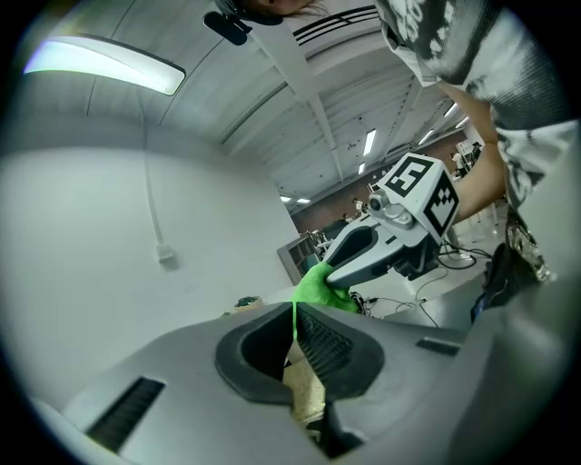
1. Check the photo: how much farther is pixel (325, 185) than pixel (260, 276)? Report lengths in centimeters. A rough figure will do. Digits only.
347
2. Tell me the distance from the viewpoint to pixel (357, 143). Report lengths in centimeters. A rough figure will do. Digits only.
301
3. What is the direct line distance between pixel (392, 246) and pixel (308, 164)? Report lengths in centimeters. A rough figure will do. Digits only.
352
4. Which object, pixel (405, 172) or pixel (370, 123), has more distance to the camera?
pixel (370, 123)
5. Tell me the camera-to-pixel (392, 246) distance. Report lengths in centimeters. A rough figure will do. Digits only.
12
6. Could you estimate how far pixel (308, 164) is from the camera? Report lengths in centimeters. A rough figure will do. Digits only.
318
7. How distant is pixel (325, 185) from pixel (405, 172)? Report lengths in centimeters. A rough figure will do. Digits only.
501
